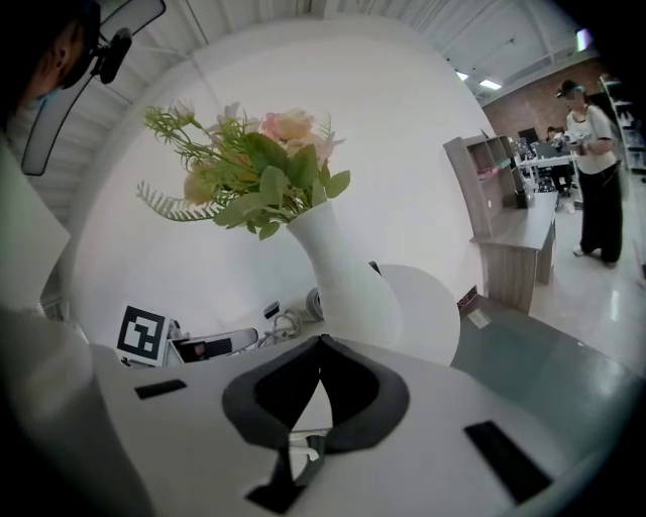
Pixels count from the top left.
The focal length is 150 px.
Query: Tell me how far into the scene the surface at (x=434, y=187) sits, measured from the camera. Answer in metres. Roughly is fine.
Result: 0.66
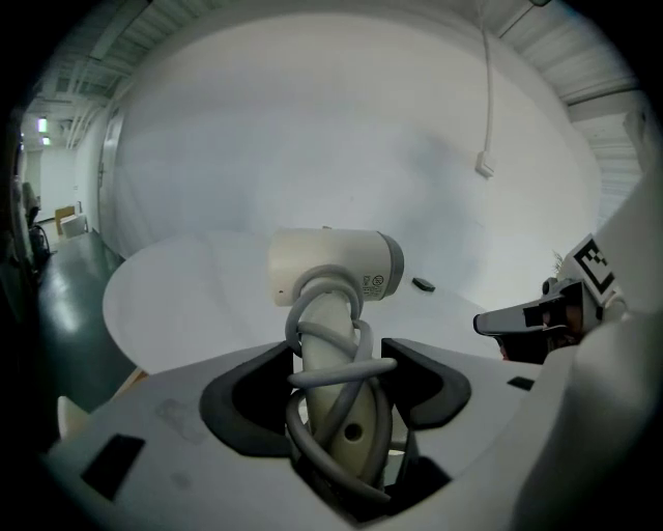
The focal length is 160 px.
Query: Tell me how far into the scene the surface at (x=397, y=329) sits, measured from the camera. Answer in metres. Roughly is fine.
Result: 0.26
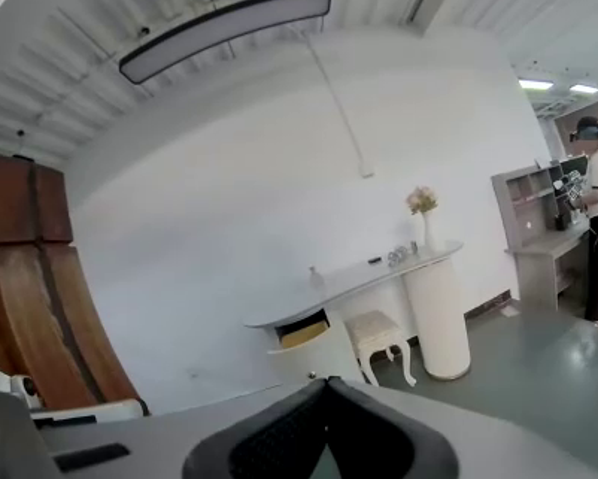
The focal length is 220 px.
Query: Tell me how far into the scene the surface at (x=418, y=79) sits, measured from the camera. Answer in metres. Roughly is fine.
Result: 1.45
